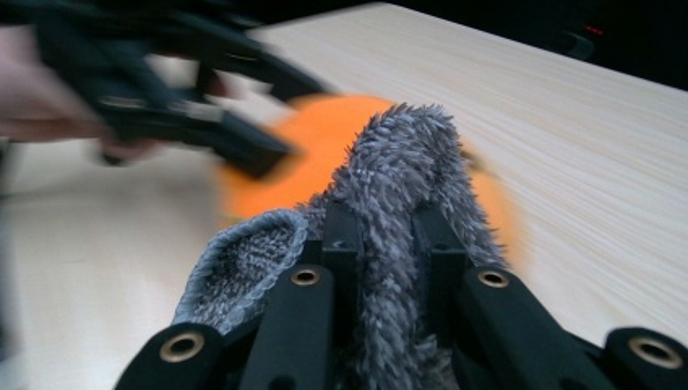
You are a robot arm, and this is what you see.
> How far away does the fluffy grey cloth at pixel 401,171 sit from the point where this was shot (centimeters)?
The fluffy grey cloth at pixel 401,171 sits 9 centimeters from the camera.
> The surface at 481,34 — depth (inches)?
The depth of the surface at 481,34 is 21 inches.
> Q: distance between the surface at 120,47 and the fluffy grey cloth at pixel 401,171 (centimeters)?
The actual distance between the surface at 120,47 and the fluffy grey cloth at pixel 401,171 is close to 14 centimeters.
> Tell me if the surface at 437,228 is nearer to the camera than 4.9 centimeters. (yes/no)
No
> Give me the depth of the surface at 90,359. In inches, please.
Seen from the camera, the surface at 90,359 lies at a depth of 7 inches.
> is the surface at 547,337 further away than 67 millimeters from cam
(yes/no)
No
